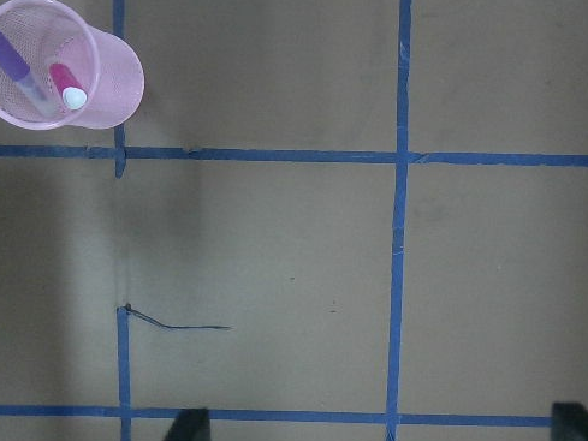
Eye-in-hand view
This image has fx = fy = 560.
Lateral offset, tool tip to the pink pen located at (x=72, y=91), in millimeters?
Left by 187 millimeters.
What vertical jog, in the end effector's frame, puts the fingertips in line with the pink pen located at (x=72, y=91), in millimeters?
Up by 117 millimeters.
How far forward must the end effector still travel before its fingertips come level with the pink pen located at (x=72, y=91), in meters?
Approximately 0.225 meters.
